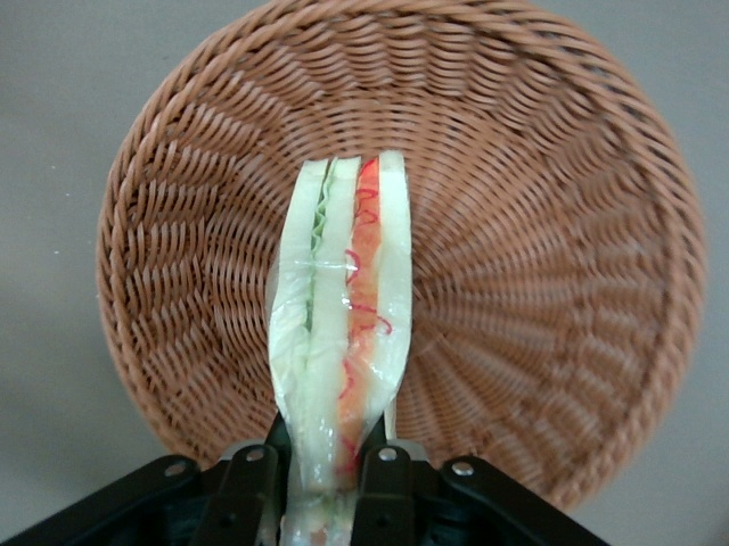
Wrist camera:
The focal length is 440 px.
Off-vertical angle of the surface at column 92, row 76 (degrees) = 90
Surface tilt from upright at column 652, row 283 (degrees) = 28
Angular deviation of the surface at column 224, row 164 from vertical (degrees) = 33
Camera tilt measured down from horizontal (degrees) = 76
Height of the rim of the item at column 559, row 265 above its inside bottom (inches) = 1.8
